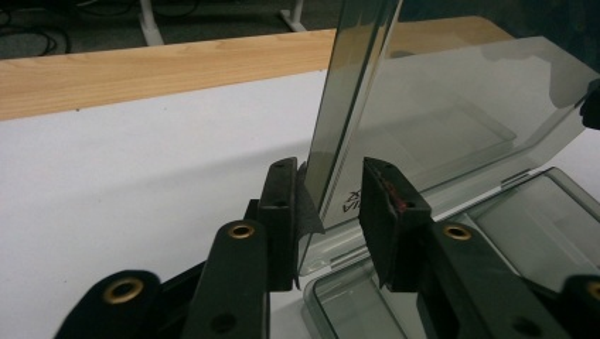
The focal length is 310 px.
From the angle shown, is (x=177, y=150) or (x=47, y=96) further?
(x=47, y=96)

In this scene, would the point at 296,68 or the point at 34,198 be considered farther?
the point at 296,68

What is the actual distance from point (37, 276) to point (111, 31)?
5.191ft

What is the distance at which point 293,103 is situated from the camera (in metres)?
0.260

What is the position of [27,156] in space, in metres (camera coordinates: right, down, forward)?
(-0.166, -0.009, 0.185)

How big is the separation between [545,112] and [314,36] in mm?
263

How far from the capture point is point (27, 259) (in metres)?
0.152

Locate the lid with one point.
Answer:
(440, 127)

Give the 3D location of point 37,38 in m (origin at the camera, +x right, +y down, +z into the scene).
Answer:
(-1.085, -0.543, 1.260)

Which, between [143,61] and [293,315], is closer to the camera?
[293,315]

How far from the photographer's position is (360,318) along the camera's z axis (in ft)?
0.539

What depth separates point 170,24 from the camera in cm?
150.6

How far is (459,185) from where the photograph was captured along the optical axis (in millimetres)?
193

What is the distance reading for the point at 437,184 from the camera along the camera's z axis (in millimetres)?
189

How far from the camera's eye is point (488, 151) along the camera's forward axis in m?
0.196

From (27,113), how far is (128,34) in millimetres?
1428

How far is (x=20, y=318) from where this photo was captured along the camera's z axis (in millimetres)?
137

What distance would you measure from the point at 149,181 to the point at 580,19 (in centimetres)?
24.0
